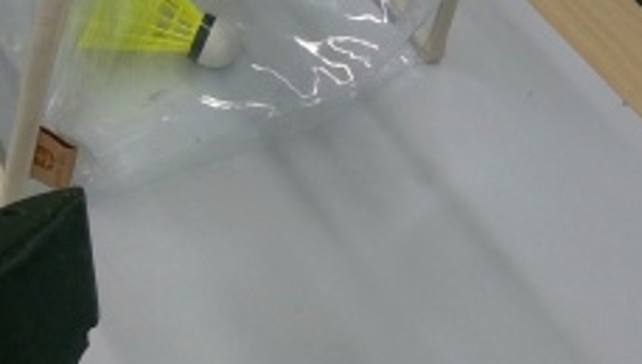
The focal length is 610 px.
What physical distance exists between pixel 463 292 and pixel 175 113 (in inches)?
6.81

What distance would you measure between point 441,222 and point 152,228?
143 millimetres

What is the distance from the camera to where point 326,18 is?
0.362m

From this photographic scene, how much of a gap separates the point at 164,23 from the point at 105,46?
0.036 meters

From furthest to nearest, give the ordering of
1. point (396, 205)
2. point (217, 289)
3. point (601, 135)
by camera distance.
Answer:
point (601, 135)
point (396, 205)
point (217, 289)

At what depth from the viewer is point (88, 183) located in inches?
11.72

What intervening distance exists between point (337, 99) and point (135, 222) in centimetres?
12.6

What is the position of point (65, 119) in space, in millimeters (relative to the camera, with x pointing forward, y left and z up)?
(312, 130, 32)

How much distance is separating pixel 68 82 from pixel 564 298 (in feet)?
0.910

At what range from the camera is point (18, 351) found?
70 mm

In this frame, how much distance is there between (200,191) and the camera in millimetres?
302

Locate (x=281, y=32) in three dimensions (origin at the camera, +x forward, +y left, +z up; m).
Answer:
(0.354, 0.023, 0.087)

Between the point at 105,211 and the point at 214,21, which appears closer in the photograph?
the point at 105,211

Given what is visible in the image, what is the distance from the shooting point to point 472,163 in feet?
1.079

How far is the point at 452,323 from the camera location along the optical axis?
28.7cm

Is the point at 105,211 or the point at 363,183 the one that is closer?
the point at 105,211

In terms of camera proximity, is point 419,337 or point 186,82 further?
point 186,82

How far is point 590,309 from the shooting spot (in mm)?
298

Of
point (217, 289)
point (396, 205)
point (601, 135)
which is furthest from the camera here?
point (601, 135)

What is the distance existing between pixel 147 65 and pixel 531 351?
0.245 m

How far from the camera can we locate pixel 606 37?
16.19 inches

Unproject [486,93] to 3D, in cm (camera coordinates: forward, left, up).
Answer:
(35.2, -9.6, 5.1)

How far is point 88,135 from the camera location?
30.9cm
